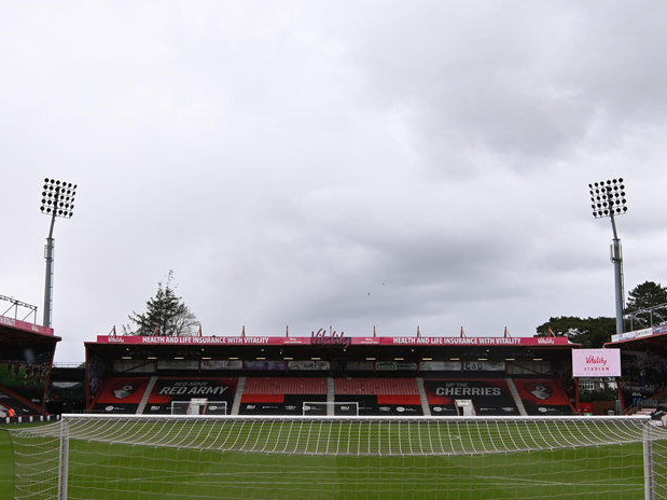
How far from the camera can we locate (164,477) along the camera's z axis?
1326 cm

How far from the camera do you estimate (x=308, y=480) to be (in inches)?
585

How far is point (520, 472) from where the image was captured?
16.7 m

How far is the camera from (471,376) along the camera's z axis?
50142 millimetres

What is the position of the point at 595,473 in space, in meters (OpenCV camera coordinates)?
(5.83, 4.98, 16.67)

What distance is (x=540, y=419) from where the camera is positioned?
30.1 ft

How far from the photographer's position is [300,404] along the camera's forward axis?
47033mm

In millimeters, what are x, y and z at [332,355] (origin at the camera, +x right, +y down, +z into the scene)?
(-32, 6838, 48778)

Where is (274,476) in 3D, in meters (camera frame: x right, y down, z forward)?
(-1.24, 4.83, 15.99)

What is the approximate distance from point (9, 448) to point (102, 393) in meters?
24.3

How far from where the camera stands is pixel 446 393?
4874 centimetres

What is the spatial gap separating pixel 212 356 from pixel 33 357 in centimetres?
1316

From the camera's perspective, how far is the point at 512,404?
47696 millimetres

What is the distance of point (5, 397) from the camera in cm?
4951

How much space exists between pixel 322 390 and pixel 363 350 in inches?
152

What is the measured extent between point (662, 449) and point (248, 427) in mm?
25013
